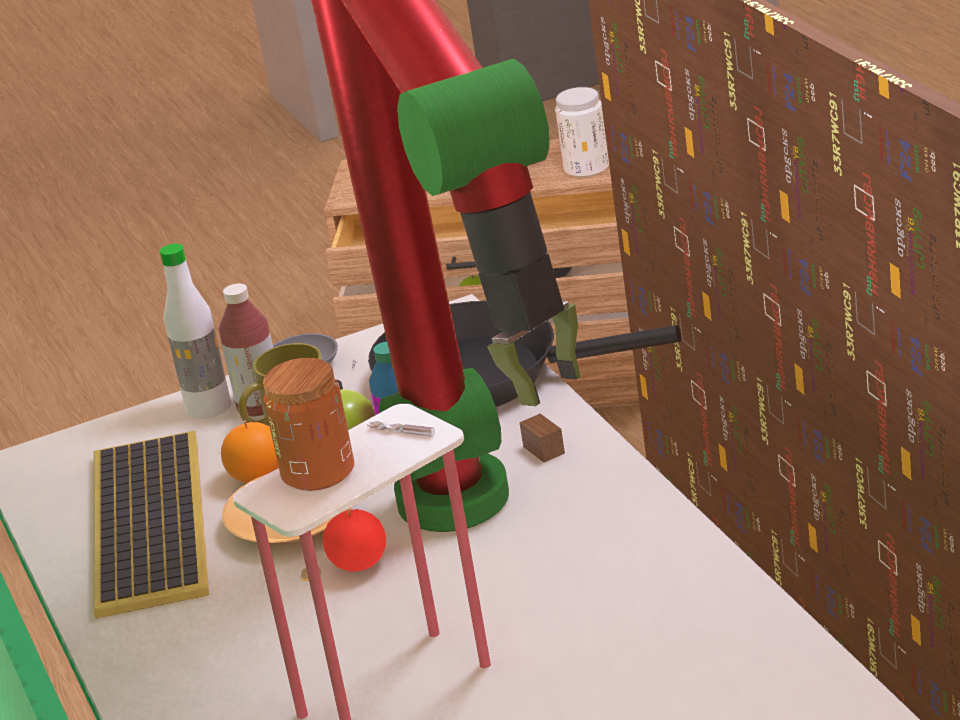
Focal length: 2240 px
spatial distance the bottle at (192, 340) to the block at (542, 437): 1.6 feet
spatial distance pixel (943, 197) to pixel (421, 269): 1.9 feet
spatial distance pixel (443, 156) to pixel (815, 198): 2.2 feet
spatial distance pixel (136, 498) to pixel (639, 128): 2.7 feet
